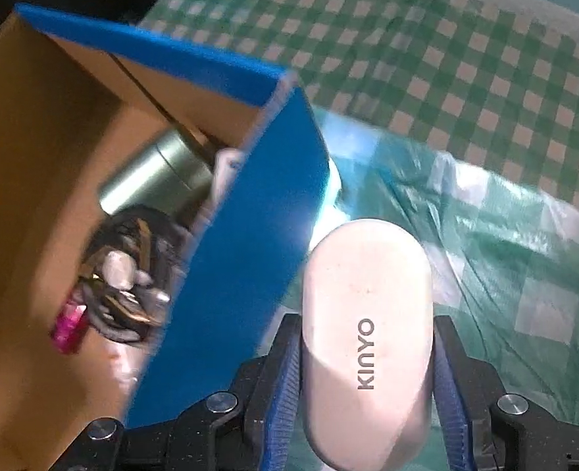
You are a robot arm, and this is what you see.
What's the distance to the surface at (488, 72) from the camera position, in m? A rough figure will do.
0.56 m.
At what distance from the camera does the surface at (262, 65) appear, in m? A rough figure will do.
0.12 m.
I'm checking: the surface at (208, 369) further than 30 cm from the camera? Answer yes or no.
No.
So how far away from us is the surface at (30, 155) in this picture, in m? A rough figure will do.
0.26 m.
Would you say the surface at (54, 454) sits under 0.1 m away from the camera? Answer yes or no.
No.
